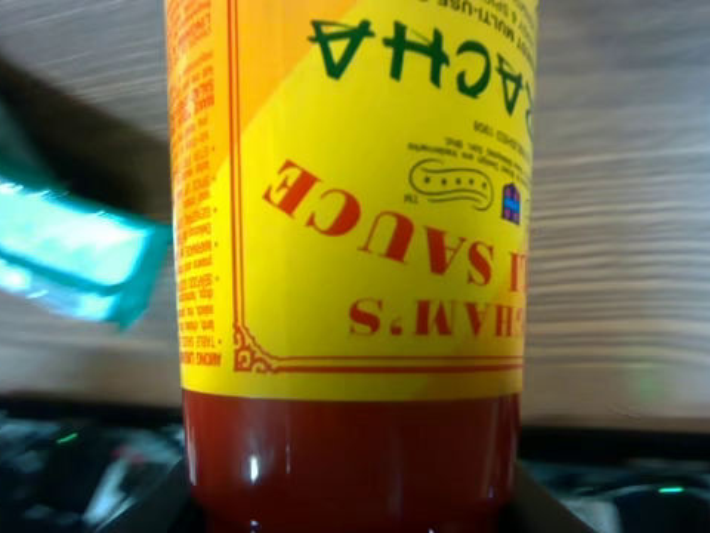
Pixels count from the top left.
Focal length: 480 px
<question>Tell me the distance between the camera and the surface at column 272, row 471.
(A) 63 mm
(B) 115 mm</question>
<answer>A</answer>
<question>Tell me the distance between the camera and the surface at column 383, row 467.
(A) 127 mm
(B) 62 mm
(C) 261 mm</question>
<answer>B</answer>
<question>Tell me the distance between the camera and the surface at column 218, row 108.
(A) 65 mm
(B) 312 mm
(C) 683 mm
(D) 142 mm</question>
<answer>A</answer>
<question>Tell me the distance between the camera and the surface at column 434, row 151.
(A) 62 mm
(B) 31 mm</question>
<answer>A</answer>
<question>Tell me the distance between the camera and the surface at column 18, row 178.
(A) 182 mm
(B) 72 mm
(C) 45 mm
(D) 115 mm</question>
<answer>A</answer>
